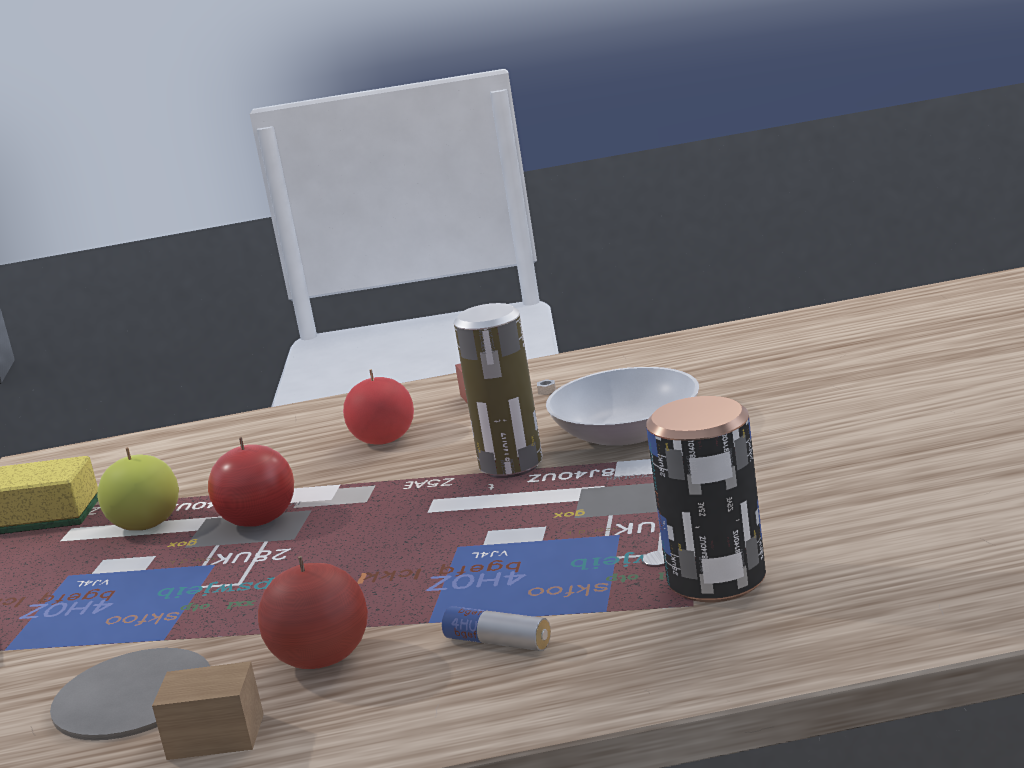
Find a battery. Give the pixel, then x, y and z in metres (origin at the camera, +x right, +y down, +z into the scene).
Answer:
(496, 628), at (-0.010, 0.156, 0.993)

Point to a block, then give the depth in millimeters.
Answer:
(208, 710), 924 millimeters

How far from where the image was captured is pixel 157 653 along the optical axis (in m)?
1.058

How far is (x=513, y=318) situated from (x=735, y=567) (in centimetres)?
31.0

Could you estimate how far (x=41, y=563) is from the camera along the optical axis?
1239 millimetres

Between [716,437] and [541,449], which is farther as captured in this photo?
[541,449]

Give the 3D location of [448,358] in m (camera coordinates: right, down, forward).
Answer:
(-0.098, -0.039, 2.409)

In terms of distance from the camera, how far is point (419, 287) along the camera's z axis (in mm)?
4497

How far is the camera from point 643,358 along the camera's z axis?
4.839 ft

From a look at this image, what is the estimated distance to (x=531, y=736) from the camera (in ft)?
2.954

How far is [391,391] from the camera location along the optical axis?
1346mm

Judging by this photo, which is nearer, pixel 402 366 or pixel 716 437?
pixel 716 437

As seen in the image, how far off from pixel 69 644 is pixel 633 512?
0.417m

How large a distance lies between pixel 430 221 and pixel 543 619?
163.7 centimetres

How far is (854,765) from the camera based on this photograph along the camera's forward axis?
6.699 feet

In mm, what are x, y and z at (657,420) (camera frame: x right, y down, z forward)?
(93, 23, 998)

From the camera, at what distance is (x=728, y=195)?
4949 mm

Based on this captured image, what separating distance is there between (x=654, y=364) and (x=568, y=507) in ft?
0.999

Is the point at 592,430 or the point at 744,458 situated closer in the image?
the point at 744,458
